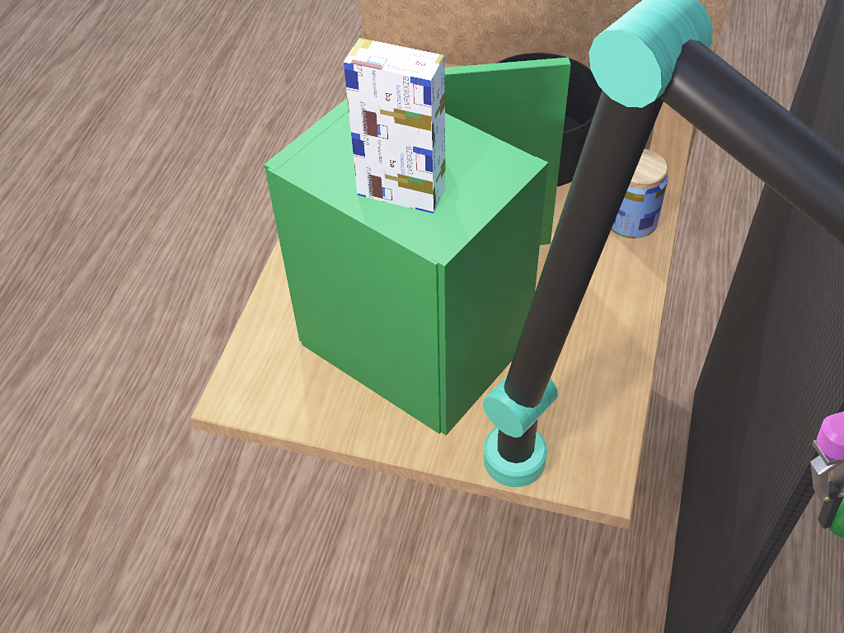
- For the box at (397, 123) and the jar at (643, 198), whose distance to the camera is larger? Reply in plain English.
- Of the box at (397, 123) and the jar at (643, 198), the camera is farther from the jar.
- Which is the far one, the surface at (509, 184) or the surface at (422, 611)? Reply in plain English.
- From the camera's viewpoint, the farther of the surface at (509, 184) and the surface at (422, 611) is the surface at (422, 611).
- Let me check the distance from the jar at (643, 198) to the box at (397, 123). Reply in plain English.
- The 3D distance between the jar at (643, 198) and the box at (397, 123) comes to 0.56 m.
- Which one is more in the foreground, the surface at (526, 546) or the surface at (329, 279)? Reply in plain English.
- Of the surface at (329, 279) and the surface at (526, 546), the one nearer the lens is the surface at (329, 279).
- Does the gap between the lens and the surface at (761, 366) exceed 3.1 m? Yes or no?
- no
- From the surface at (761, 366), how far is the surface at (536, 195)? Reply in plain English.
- The distance from the surface at (761, 366) to the surface at (536, 195) is 0.51 m.
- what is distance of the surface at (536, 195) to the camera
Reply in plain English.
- The distance from the camera to the surface at (536, 195) is 1.16 m.
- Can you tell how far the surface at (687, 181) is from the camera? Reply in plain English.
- The surface at (687, 181) lies at roughly 2.81 m from the camera.
